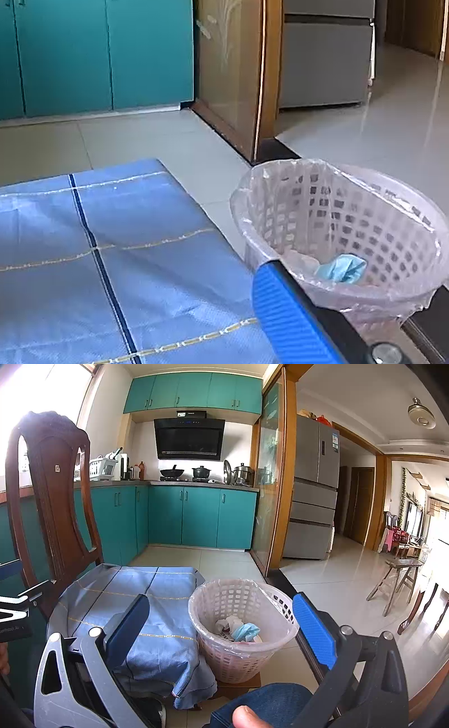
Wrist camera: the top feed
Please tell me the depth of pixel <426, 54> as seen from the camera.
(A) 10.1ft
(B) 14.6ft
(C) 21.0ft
B
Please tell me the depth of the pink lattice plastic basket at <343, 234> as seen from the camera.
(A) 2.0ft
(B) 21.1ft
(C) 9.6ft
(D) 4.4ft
A
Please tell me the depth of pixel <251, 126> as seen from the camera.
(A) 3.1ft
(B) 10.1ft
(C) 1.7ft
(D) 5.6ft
D
